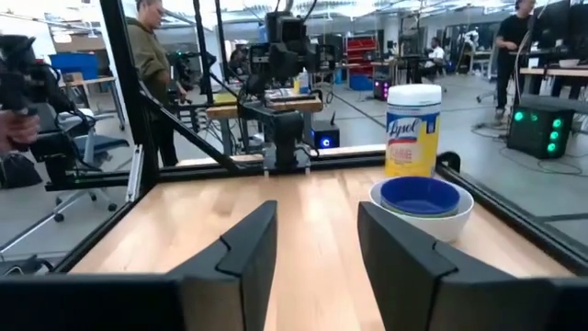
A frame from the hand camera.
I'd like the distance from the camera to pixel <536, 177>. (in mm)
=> I'd estimate 2556 mm.
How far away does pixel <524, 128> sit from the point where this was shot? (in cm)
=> Close to 310.1 cm.
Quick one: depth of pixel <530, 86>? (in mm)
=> About 3376 mm from the camera.
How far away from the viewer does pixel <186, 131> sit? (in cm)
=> It's 75.2 cm away.
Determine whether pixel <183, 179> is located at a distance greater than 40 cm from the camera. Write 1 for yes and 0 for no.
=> 1
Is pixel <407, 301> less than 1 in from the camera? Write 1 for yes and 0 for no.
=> 0
